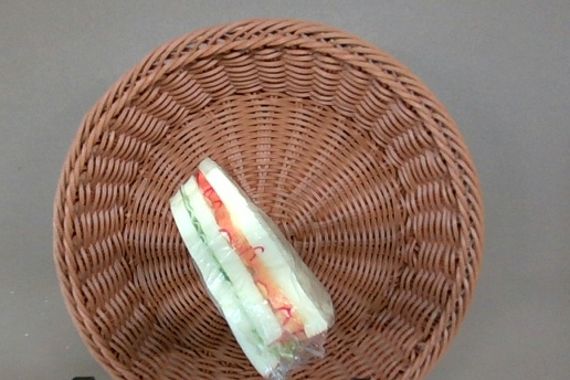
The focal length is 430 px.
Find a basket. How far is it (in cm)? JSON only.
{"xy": [389, 175], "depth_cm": 32.1}
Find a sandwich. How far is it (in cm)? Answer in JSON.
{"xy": [250, 271], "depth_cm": 24.8}
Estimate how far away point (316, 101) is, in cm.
31.2
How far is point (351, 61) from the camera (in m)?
0.26
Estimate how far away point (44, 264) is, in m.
0.35
